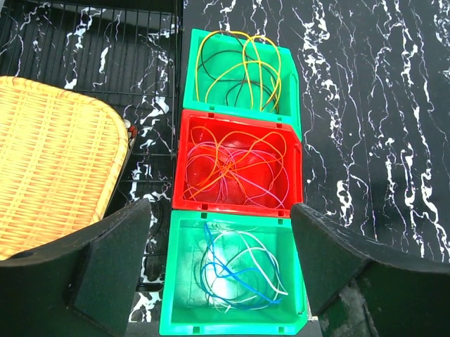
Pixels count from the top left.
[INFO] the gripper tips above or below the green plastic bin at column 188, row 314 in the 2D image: above
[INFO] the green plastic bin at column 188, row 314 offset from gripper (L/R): left 4 centimeters
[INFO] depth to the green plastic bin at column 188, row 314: 30 centimeters
